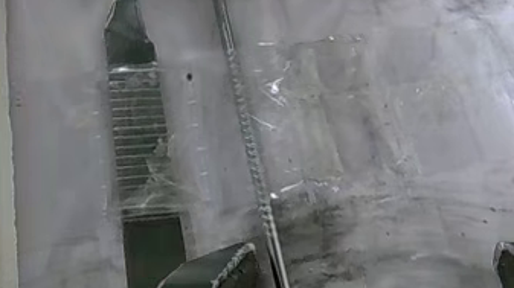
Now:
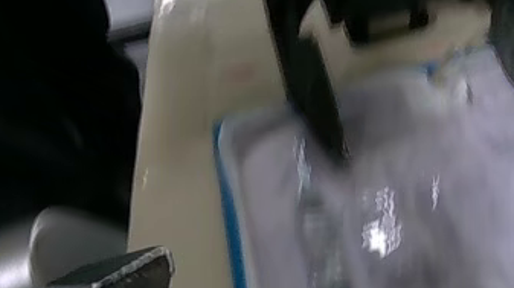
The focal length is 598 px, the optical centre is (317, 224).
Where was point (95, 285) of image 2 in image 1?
on the gripper
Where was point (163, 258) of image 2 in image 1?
on the gripper
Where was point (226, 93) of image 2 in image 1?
out of view
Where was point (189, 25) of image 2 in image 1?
out of view
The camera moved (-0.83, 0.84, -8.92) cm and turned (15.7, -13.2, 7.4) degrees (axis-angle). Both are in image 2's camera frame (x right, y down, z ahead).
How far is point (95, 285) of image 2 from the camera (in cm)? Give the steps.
Same point in image 1: it moves with the camera, so can't triangulate
Depth: about 7.2 cm
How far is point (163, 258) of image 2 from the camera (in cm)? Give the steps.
Same point in image 1: it moves with the camera, so can't triangulate
Depth: about 9.6 cm
